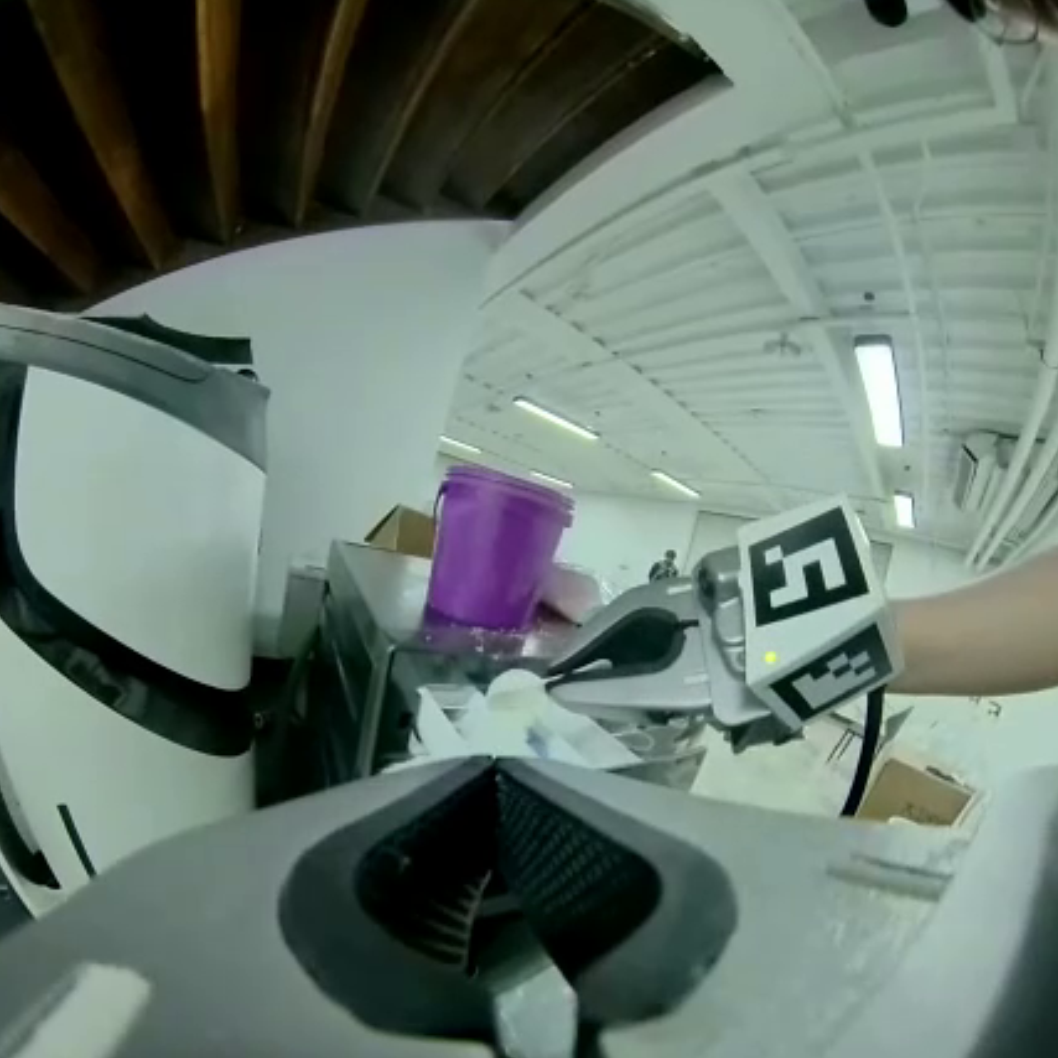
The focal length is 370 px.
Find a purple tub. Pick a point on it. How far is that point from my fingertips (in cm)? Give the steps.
Where the fingertips would meet: pixel (512, 741), depth ≈ 11.0 cm
Purple tub: pixel (496, 551), depth ≈ 40.0 cm
Forward = object depth − fingertip depth = 40.0 − 11.0 = 29.0 cm
Right of the fingertips ≈ 0.3 cm
Down from the fingertips ≈ -7.4 cm
Straight-line distance = √(forward² + right² + down²) = √(29.0² + 0.3² + (-7.4)²) = 29.9 cm
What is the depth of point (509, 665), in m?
0.34
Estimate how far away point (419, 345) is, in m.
1.60
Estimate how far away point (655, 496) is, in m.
6.06
